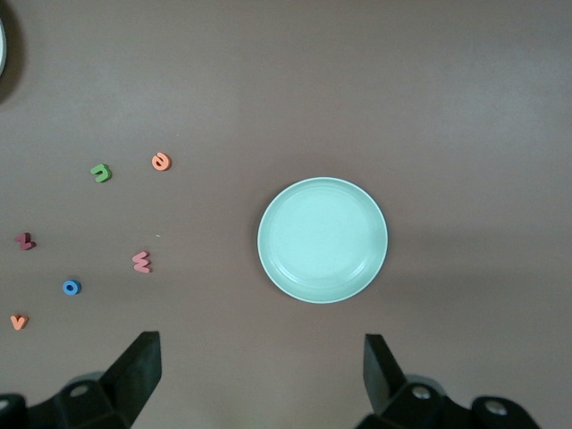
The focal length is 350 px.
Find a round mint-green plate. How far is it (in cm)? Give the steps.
Location: (323, 231)
Opposite edges: (257, 239), (387, 239)
Size in the image = 387 − 257 = 130 px
True size ≈ 19.7 cm
Depth = focal length × true size ÷ size in the image = 350 × 19.7 ÷ 130 = 53.0 cm
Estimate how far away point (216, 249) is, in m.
0.558
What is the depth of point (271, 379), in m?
0.598
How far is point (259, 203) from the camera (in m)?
0.544
